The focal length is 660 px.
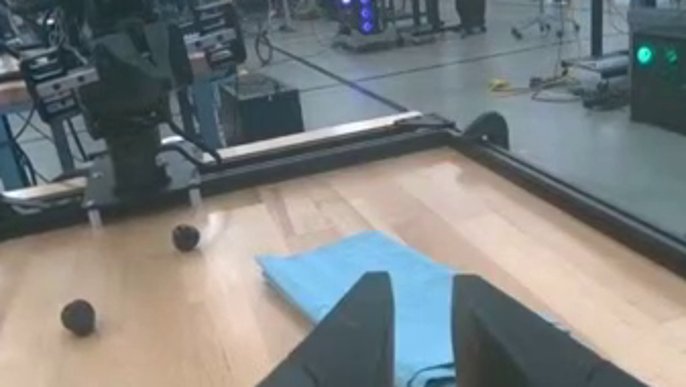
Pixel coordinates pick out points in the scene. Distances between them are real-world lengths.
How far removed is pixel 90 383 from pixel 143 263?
181mm

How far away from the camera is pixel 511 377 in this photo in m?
0.074

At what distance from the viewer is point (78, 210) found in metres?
0.722

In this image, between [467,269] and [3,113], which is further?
[3,113]

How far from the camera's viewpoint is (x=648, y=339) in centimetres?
38.6

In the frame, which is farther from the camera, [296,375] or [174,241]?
[174,241]

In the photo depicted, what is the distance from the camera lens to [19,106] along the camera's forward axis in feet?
6.216

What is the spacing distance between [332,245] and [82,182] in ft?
1.362

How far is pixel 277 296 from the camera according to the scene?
1.669 feet

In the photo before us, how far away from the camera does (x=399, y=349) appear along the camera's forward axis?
38.2 cm

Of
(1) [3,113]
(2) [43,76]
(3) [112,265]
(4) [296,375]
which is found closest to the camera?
(4) [296,375]

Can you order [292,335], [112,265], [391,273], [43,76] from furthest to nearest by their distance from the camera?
[112,265] > [43,76] > [391,273] > [292,335]

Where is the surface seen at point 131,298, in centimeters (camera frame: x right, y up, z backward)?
(-17.2, -8.6, -54.1)

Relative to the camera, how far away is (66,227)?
721 millimetres

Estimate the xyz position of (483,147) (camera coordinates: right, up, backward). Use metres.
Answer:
(0.159, 0.051, -0.740)

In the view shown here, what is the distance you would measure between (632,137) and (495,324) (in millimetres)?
3549

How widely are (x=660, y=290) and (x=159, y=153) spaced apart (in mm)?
532

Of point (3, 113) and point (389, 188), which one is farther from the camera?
point (3, 113)

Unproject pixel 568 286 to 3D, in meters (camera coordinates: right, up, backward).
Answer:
(0.160, -0.066, -0.459)

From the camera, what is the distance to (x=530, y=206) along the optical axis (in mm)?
603

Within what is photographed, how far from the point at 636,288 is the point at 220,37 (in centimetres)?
40.7

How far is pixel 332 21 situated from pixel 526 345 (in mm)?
5540

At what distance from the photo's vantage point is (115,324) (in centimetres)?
50.0
